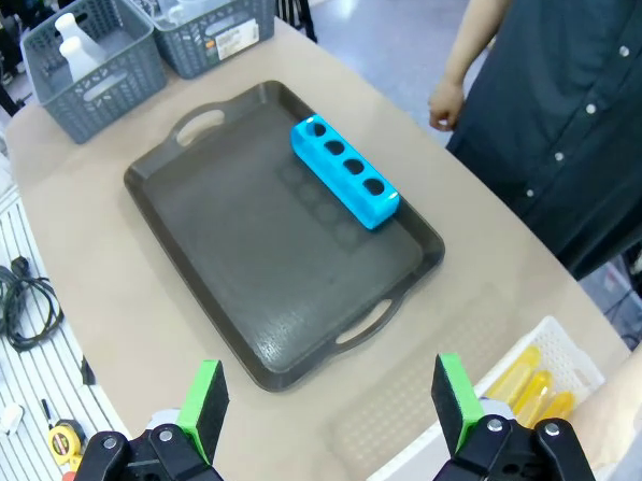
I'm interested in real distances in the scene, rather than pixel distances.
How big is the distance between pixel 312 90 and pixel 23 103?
6.586 ft

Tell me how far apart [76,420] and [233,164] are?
512 mm

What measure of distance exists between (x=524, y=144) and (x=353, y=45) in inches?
67.39

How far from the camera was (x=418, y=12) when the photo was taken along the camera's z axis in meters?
2.138

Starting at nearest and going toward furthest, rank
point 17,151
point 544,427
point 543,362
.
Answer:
point 544,427, point 543,362, point 17,151

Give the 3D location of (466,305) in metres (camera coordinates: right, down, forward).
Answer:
(0.186, 0.082, 0.471)

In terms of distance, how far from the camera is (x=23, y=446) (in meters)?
0.500

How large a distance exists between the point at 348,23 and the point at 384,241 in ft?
6.639

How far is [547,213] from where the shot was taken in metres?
0.570

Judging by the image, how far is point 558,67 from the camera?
0.414 m

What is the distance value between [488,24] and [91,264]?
737 mm

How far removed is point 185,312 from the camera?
47.3 cm

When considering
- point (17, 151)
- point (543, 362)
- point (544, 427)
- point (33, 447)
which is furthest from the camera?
point (17, 151)

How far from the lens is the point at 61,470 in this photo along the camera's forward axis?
488 mm

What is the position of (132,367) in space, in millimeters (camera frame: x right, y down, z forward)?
(-243, 161, 444)

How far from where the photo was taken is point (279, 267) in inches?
19.28

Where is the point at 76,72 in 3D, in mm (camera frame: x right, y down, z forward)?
(-432, -302, 553)

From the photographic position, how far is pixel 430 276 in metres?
0.488

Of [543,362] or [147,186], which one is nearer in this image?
[543,362]

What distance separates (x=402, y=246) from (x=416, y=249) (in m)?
0.019

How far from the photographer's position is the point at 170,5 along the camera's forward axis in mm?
663

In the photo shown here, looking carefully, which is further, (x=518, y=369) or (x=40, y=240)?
(x=40, y=240)
